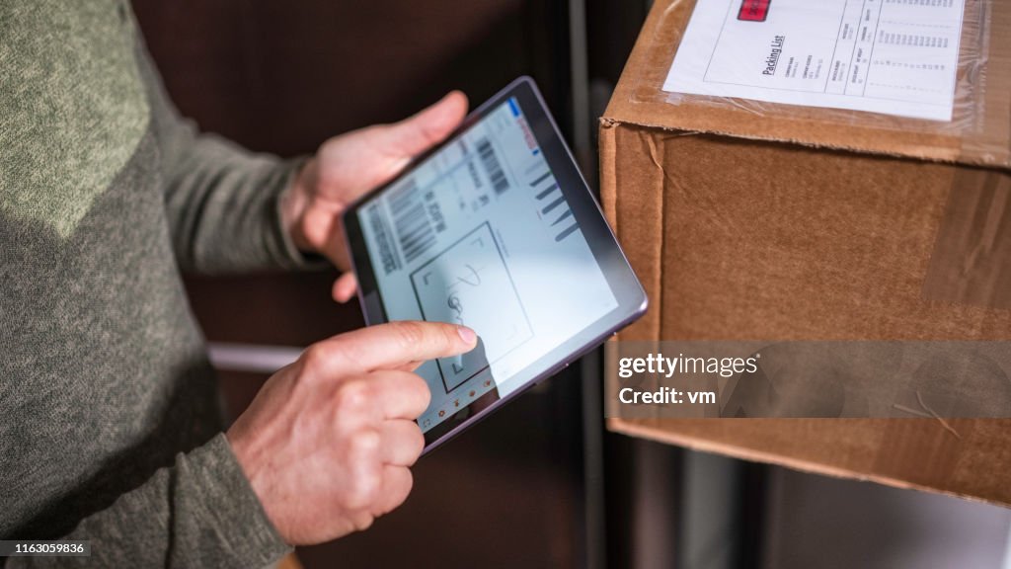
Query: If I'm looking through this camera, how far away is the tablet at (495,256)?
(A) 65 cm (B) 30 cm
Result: A
